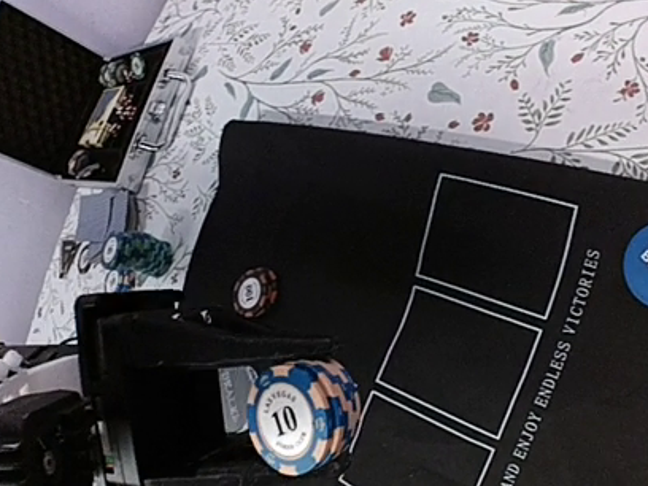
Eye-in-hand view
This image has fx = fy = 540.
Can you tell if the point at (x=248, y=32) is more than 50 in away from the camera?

No.

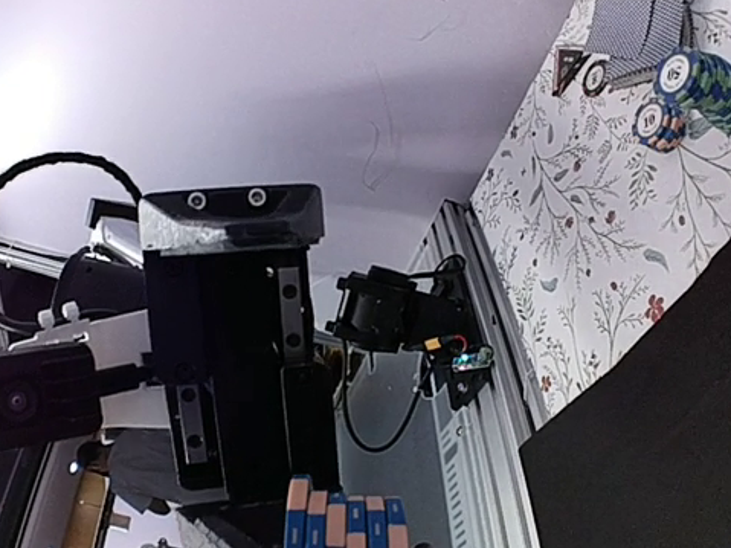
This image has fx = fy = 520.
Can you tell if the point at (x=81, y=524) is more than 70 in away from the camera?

Yes.

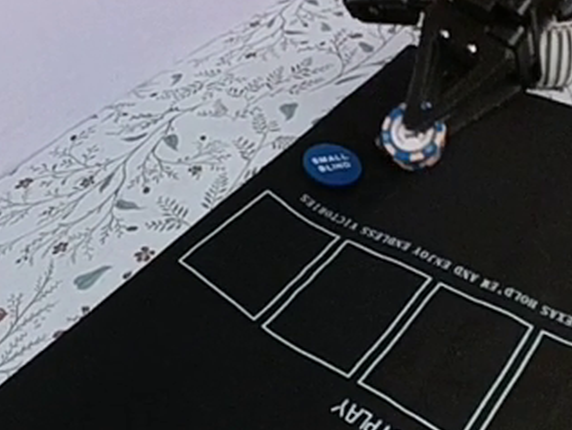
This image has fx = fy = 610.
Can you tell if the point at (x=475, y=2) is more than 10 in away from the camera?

Yes.

